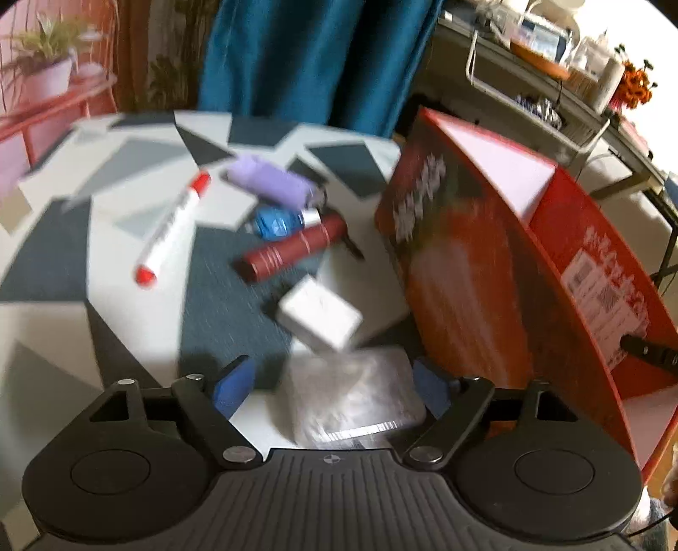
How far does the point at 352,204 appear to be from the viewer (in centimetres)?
33.0

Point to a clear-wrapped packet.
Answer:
(352, 394)

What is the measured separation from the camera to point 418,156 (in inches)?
9.43

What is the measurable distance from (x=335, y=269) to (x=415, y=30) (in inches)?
16.65

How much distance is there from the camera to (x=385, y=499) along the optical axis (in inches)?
1.86

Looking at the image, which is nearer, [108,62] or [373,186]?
[373,186]

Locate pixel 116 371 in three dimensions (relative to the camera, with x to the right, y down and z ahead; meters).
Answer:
(-0.136, 0.054, 0.159)

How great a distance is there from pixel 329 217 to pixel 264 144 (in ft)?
0.573

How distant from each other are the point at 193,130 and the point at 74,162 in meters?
0.167

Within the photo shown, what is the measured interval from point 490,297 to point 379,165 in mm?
298

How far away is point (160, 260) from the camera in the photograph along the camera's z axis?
20.9cm

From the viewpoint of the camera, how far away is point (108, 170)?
26.9 cm

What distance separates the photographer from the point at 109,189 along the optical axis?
0.827 feet

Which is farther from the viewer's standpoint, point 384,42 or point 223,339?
point 384,42

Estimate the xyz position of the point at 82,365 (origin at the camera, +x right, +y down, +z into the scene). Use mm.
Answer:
(-162, 52, 152)

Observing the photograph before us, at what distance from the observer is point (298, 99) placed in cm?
41.9

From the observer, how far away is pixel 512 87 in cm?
53.4
